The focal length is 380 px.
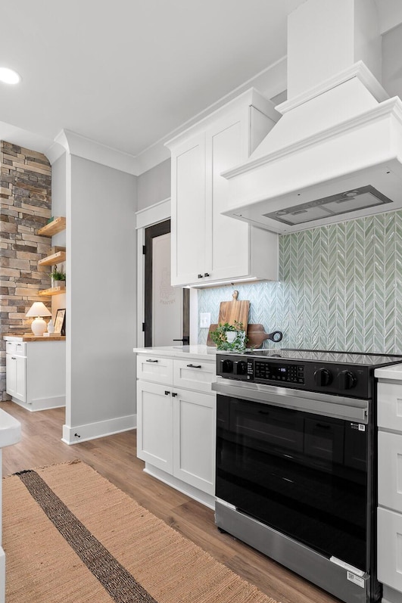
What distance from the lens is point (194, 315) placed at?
321 cm

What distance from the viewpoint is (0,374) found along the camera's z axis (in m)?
5.32

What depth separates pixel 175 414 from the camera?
8.07ft

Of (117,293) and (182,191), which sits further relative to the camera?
(117,293)

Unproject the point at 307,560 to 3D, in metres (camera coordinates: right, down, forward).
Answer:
(0.46, 1.12, 1.58)

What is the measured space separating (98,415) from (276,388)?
2.47m

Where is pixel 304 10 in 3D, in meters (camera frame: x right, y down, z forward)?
(0.55, -1.56, 2.16)

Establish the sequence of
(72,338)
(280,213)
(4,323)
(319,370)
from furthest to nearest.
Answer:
(4,323) → (72,338) → (280,213) → (319,370)

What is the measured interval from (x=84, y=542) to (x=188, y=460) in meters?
0.74

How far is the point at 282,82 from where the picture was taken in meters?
2.62

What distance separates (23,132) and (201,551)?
526cm

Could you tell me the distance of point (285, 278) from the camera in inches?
99.7

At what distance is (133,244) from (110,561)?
302 cm

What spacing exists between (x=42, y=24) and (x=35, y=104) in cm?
88

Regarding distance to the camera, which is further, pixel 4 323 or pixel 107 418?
pixel 4 323

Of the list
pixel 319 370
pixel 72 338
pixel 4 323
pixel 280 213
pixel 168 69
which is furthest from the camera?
pixel 4 323

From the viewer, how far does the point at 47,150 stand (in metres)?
5.64

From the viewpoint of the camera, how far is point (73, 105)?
3140 millimetres

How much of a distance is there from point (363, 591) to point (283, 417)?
71 cm

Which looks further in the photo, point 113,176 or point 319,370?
point 113,176

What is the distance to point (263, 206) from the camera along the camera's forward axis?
2.09 m

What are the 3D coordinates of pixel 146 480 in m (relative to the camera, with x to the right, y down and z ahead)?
(-0.39, 1.28, 2.62)

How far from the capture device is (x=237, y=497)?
6.20 feet
